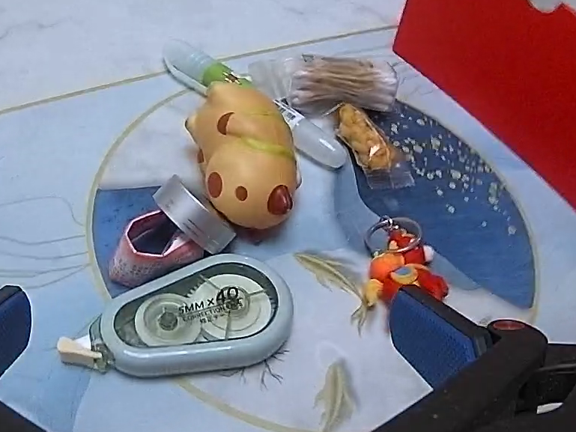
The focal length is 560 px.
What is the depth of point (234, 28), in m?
0.422
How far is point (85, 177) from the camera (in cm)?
29.8
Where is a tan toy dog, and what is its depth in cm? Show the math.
Pixel: (240, 132)
Opposite edges: (201, 168), (292, 139)
Size in pixels = √((292 - 201)² + (168 - 139)²) = 96 px
Physical size ≈ 4.6 cm
Distance from the camera = focal length · physical size / size in pixels = 560 · 4.6 / 96 = 26.8 cm
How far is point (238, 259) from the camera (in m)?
0.248
